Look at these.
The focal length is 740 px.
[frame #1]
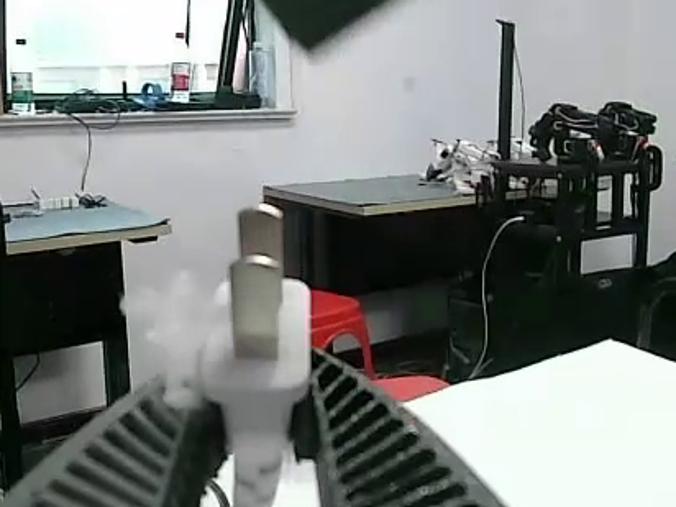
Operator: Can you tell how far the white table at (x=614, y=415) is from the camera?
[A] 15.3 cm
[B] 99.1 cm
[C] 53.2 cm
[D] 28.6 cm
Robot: [C] 53.2 cm
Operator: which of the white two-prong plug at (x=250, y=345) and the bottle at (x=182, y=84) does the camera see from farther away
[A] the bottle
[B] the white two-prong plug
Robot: [A] the bottle
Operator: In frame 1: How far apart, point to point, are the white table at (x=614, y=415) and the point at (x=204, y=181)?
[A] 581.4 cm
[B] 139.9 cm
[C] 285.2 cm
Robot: [B] 139.9 cm
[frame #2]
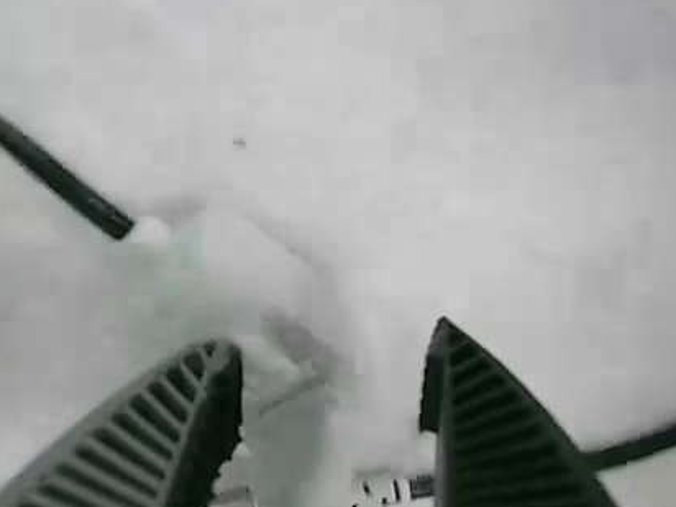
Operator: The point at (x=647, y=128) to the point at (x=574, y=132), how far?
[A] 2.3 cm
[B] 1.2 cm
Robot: [B] 1.2 cm
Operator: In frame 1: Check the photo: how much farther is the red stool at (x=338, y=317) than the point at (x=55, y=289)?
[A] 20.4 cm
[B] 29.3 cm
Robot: [B] 29.3 cm
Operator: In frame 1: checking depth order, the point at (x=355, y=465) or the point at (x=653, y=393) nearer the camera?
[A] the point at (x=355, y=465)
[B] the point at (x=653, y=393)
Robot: [A] the point at (x=355, y=465)
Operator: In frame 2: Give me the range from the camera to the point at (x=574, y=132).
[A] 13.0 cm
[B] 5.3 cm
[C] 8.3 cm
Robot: [A] 13.0 cm
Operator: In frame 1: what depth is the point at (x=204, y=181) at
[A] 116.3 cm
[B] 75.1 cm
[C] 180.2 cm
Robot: [C] 180.2 cm
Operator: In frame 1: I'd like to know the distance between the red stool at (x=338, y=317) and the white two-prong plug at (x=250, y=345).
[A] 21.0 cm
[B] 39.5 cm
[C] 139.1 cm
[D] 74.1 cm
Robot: [C] 139.1 cm
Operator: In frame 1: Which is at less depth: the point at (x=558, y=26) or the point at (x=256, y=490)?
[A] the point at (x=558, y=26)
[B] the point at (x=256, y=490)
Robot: [B] the point at (x=256, y=490)
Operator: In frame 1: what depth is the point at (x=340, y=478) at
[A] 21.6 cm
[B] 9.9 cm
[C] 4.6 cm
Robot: [B] 9.9 cm
